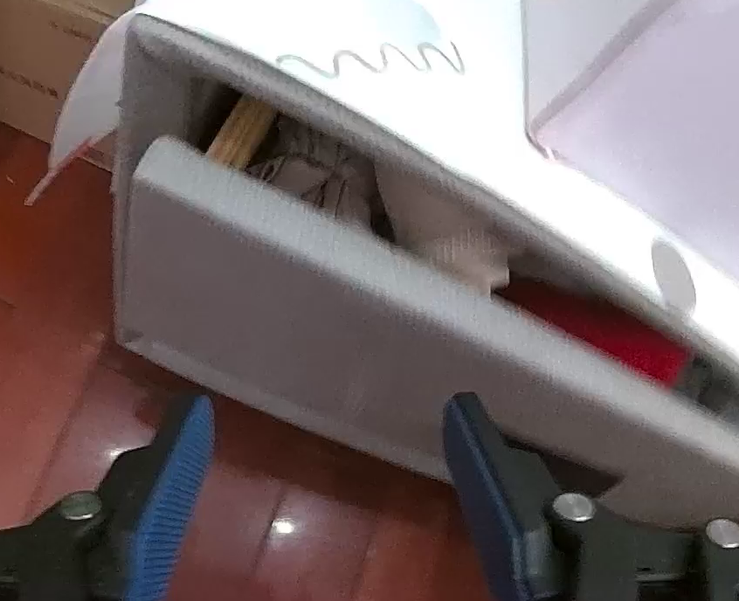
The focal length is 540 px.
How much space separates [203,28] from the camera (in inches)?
5.31

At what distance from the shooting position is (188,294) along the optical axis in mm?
204

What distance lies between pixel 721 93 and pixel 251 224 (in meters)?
0.155

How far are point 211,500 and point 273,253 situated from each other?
0.447 metres

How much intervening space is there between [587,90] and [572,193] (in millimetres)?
40

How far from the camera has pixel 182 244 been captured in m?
0.171

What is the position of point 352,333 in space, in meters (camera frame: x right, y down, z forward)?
(-0.006, 0.012, 0.192)

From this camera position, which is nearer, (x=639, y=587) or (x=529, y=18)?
(x=639, y=587)

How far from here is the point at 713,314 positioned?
19.8 centimetres

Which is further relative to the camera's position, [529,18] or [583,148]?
[529,18]

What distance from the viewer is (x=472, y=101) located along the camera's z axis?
17.1 cm

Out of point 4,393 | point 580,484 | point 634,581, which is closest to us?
point 634,581

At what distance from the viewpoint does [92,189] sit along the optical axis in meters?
0.565

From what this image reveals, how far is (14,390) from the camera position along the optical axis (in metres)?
0.462

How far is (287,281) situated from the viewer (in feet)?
0.562

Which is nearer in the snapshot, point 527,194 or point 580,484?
point 527,194

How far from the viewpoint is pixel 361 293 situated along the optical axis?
0.165 meters

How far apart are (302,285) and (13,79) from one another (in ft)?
1.683

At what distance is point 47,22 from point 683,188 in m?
0.505

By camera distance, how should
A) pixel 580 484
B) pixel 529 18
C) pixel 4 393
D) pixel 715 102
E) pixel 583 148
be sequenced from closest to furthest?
pixel 715 102, pixel 583 148, pixel 529 18, pixel 580 484, pixel 4 393

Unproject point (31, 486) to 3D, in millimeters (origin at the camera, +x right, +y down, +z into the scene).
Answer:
(-335, 197, 441)

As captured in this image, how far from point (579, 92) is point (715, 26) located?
5.1cm

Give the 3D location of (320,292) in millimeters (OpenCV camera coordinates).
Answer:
(-16, -3, 172)
